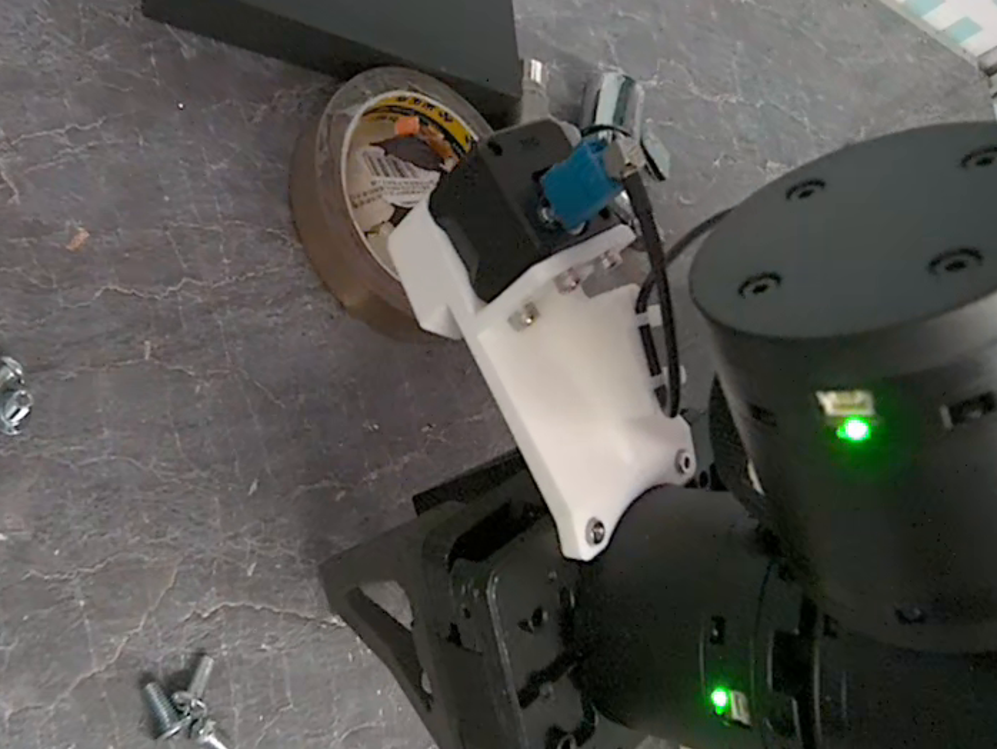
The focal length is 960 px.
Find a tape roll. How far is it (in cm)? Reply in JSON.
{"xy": [397, 126], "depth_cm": 37.7}
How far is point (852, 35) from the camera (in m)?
0.67
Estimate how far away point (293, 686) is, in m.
0.30
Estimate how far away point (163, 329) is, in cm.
30.9
